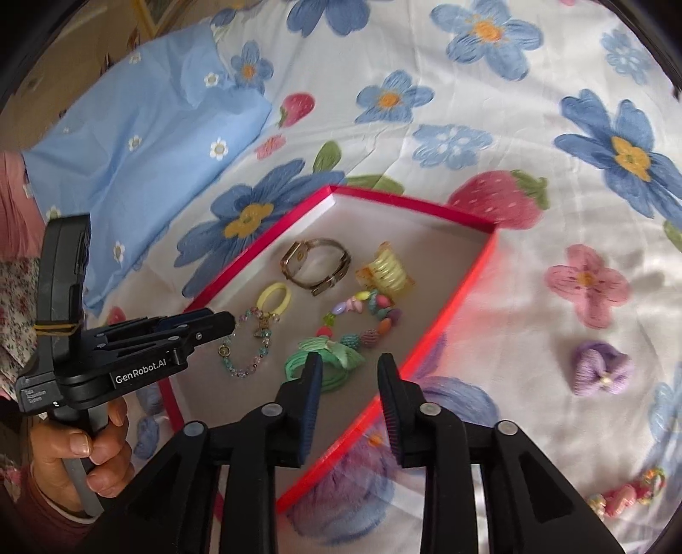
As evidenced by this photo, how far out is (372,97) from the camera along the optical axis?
15.14 inches

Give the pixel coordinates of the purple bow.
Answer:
[602, 368]

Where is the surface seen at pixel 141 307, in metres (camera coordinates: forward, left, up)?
(0.321, 0.321, -0.025)

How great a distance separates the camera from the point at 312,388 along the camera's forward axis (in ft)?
0.308

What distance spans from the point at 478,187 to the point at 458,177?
3.7 centimetres

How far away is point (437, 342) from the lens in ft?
0.548

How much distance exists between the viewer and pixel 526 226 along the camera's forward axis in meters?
0.198

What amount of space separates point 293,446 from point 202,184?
0.591 metres

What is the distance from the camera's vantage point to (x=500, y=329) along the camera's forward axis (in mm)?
156

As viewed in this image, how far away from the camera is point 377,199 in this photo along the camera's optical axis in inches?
10.60

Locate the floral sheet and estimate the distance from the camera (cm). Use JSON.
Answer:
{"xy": [512, 127], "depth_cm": 27.4}

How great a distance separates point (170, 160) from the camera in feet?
1.409

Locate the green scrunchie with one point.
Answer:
(328, 361)

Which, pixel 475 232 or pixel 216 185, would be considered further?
pixel 216 185

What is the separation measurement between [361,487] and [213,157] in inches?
24.67

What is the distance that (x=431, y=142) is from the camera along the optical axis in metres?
0.314

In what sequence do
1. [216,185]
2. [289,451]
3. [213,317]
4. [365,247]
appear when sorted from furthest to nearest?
[216,185]
[365,247]
[213,317]
[289,451]

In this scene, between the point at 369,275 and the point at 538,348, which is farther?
the point at 369,275

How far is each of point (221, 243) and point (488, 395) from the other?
14.37 inches

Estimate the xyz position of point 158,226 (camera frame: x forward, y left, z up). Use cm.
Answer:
(44.5, 40.1, 14.1)
